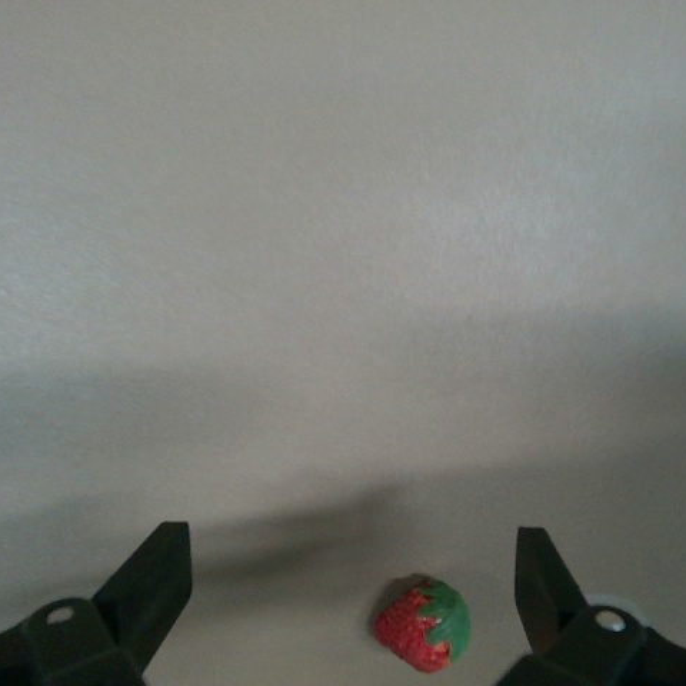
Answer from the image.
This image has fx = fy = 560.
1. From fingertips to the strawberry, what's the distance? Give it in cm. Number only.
6.1
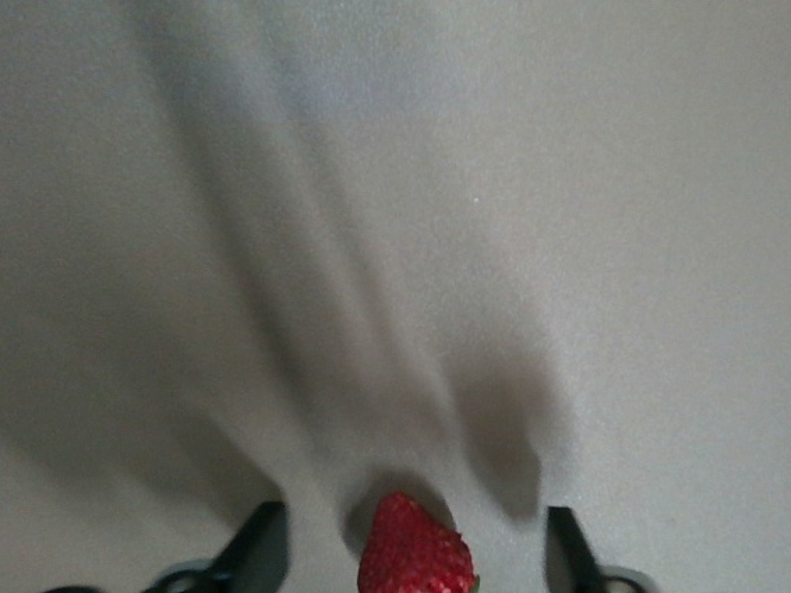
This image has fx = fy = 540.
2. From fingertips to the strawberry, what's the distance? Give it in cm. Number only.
3.5
